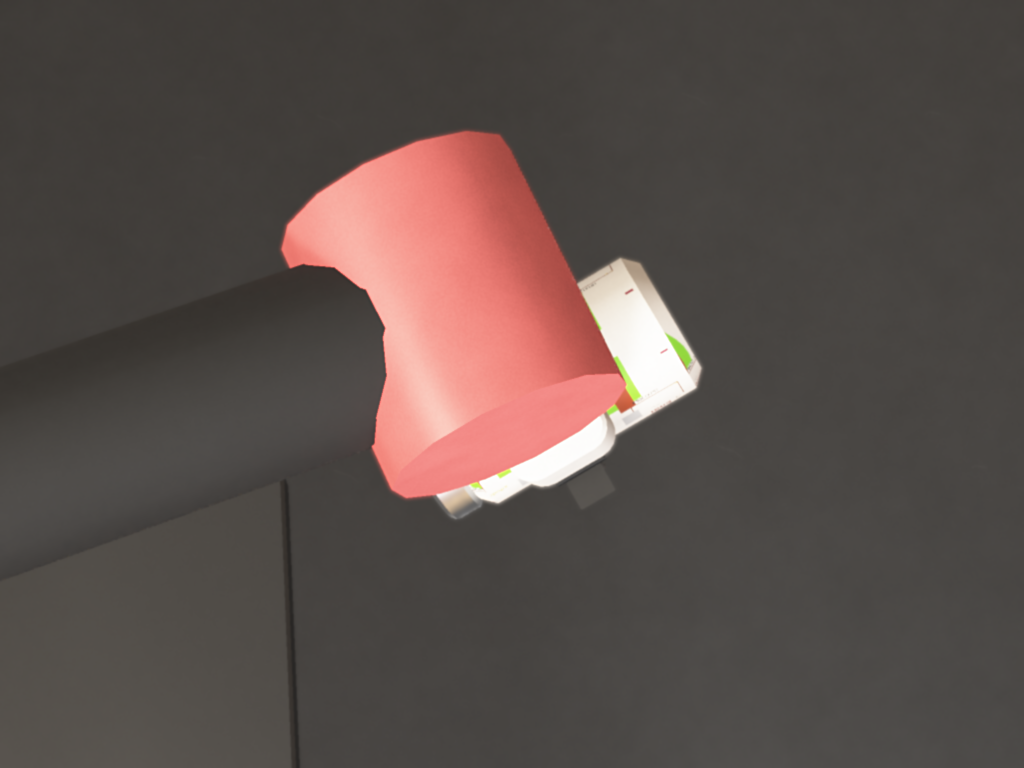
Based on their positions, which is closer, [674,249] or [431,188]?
[431,188]

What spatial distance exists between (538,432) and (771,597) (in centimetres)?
119.5

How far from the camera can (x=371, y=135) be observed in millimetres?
2031

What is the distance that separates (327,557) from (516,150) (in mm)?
401

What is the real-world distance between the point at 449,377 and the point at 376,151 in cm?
134.5

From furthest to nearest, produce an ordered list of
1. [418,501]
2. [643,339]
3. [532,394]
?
[418,501], [643,339], [532,394]

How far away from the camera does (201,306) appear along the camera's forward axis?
28.39 inches

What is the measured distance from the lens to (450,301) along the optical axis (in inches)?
27.80

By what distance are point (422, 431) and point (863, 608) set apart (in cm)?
126.0

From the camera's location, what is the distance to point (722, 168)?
2.02m

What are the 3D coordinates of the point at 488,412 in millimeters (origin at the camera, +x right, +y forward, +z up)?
(-7, 697, -9)

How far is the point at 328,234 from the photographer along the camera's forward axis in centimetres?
72.4

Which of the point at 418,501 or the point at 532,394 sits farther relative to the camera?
the point at 418,501

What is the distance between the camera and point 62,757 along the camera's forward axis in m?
1.10

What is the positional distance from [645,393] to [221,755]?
11.96 inches

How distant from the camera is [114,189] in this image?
201.5 cm

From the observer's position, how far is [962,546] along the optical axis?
1.93 metres

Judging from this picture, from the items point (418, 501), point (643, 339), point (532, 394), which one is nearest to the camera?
point (532, 394)

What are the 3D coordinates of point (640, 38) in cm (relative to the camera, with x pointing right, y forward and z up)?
(11.6, 206.0, 31.1)

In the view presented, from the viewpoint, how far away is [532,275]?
71.6cm

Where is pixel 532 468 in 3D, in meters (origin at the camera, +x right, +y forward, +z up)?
(0.008, 0.870, -0.032)

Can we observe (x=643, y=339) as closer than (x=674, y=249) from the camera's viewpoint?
Yes
